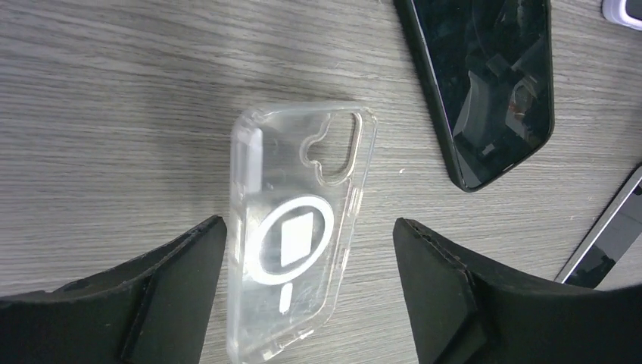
[request] Between point x=307, y=67 and point x=287, y=280, what's the distance in cm?
[reply] As the crow flies, point x=307, y=67 to point x=287, y=280 is 12.3 cm.
[request] Camera-wise, point x=219, y=265 or point x=347, y=139, which is closer?
[reply] Point x=219, y=265 and point x=347, y=139 differ in depth, and the closer of them is point x=219, y=265.
[request] If you measured straight from point x=219, y=265 to point x=347, y=139 with a ruler, what would you get in cm?
[reply] The real-world distance between point x=219, y=265 and point x=347, y=139 is approximately 9.1 cm.
[request] Give me the range from the camera to point x=266, y=240. [cm]
[reply] The camera sees point x=266, y=240 at a depth of 17.8 cm.
